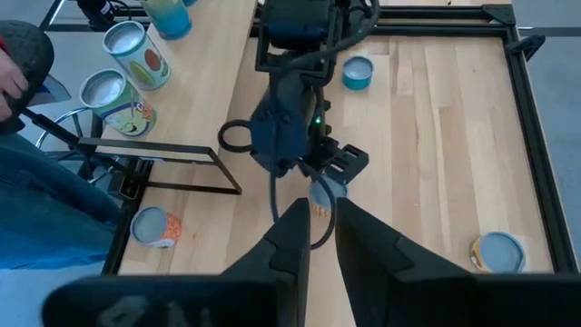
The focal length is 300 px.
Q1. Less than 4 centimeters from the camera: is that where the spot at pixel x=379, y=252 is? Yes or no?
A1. no

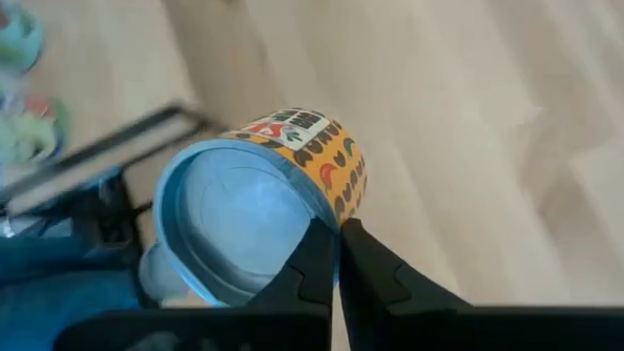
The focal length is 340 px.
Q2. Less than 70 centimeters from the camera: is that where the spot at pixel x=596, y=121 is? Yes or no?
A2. yes

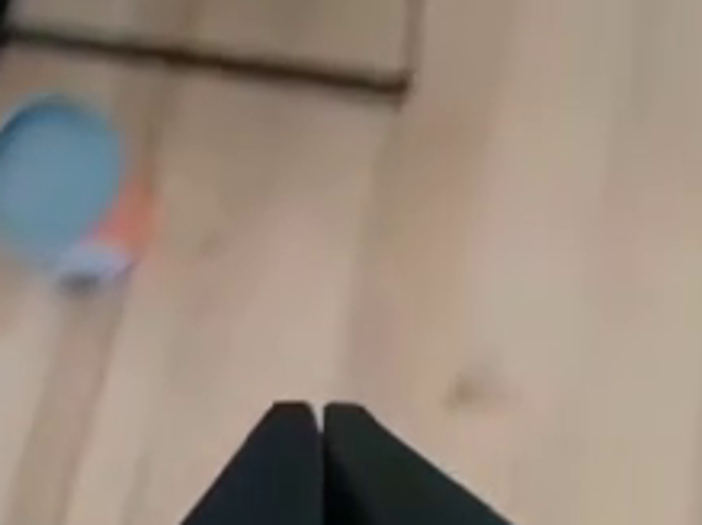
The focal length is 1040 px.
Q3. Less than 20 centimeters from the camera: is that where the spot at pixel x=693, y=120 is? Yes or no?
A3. no

